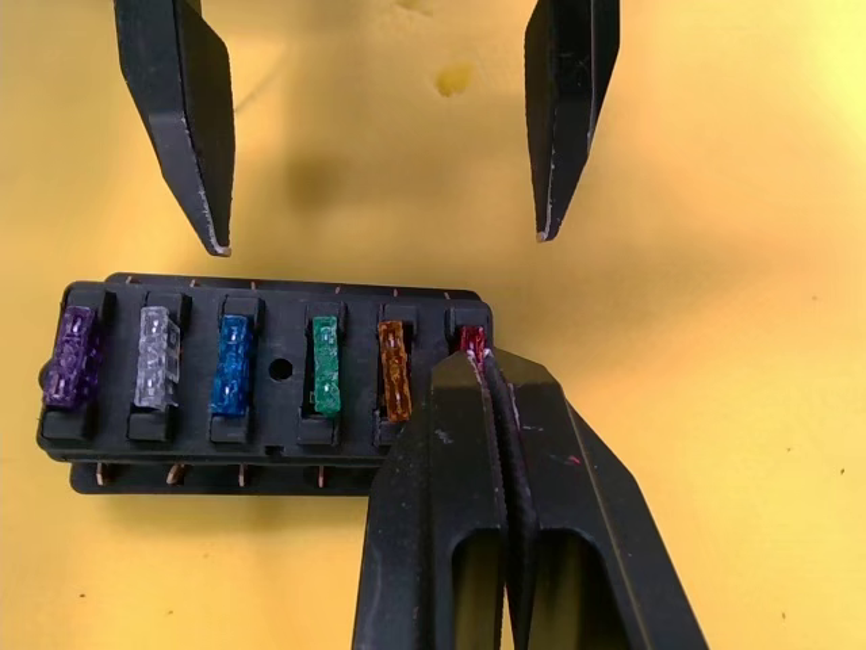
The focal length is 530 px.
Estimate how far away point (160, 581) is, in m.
0.11
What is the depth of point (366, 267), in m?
0.14
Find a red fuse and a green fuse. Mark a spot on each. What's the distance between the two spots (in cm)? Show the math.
Red fuse: at (395, 359), depth ~ 10.5 cm
Green fuse: at (326, 359), depth ~ 10.1 cm
Gap across the image ~ 1.3 cm
Depth gap = 10.5 - 10.1 = 0.4 cm
Total distance = sqrt(gap across the image**2 + depth gap**2) = sqrt(1.3**2 + 0.4**2) = 1.4 cm
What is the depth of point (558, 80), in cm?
10.5
